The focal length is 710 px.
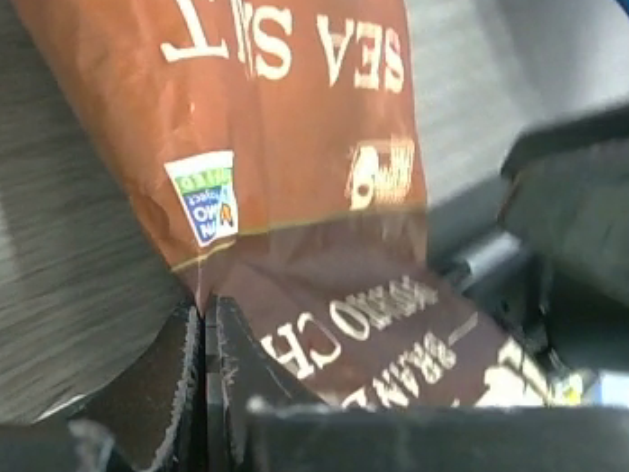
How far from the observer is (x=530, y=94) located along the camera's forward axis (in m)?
0.39

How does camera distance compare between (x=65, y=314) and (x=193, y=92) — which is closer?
(x=193, y=92)

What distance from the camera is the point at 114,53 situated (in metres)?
0.14

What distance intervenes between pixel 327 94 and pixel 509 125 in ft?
0.64

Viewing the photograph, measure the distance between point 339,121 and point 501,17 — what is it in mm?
199

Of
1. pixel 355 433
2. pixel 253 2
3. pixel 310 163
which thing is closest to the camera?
pixel 355 433

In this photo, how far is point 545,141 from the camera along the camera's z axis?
0.17 m

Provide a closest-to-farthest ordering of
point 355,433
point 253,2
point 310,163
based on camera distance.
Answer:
1. point 355,433
2. point 253,2
3. point 310,163

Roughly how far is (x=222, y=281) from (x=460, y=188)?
0.662 feet

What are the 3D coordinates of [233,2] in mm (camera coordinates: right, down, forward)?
(-19, -53, 158)

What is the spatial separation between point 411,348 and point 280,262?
4.4 centimetres

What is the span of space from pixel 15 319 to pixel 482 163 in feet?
0.80

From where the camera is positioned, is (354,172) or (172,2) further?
(354,172)

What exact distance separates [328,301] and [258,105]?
55mm

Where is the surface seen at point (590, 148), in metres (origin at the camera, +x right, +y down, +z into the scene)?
(0.057, -0.018, 0.156)

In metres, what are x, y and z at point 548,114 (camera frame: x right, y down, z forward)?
(0.127, -0.067, 0.405)

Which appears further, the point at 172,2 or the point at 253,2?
the point at 253,2

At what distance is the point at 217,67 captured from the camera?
148mm

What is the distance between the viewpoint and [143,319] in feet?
0.68

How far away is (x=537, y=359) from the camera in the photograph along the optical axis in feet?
1.19

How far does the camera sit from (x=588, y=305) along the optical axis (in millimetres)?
345

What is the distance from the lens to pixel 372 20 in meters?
0.22

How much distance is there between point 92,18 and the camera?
136 mm
